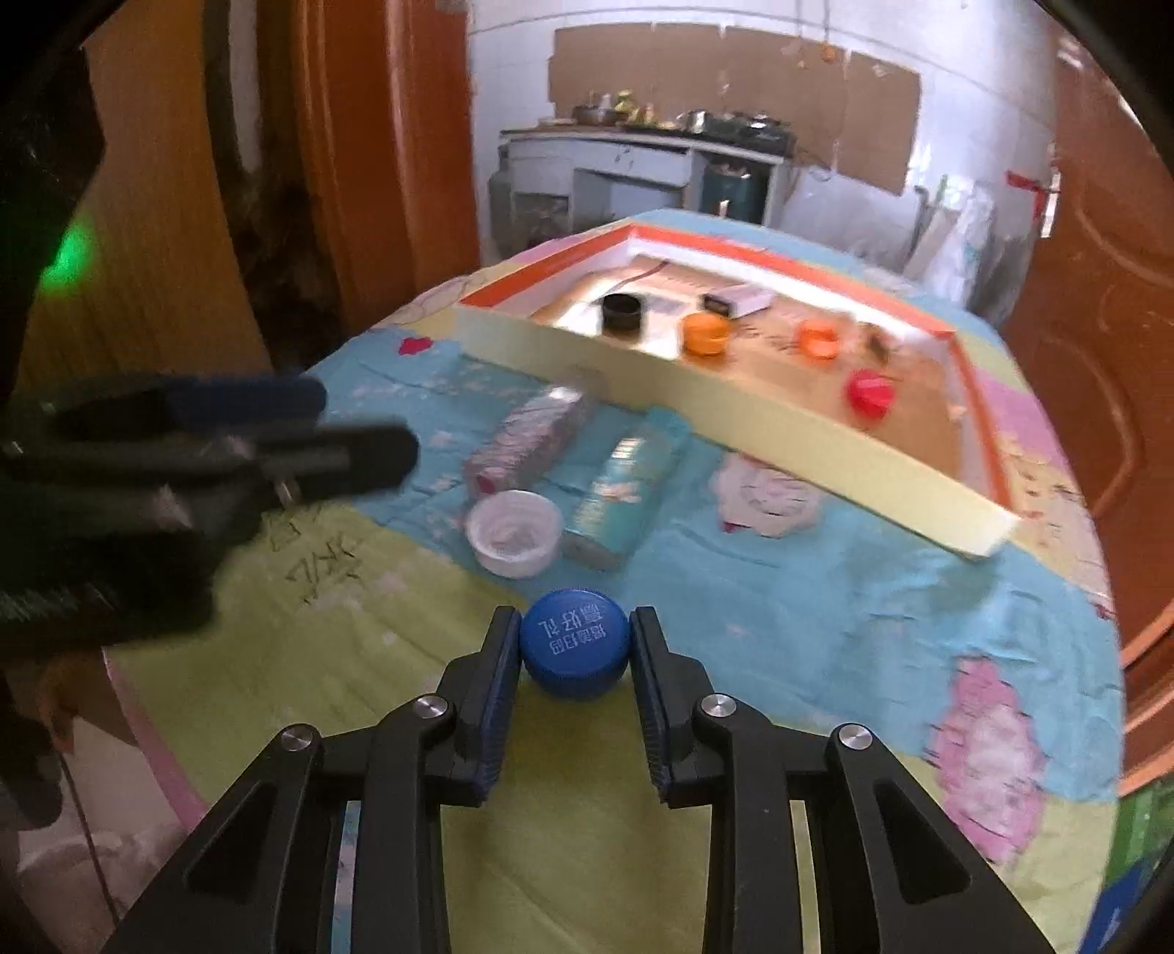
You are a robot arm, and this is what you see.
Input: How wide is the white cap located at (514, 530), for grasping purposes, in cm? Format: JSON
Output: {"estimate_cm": 3.2}
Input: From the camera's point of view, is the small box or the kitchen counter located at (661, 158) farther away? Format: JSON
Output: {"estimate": "kitchen counter"}
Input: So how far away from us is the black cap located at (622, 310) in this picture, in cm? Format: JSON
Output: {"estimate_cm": 26.4}
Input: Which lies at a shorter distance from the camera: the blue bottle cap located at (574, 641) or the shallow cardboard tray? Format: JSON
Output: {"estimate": "blue bottle cap"}
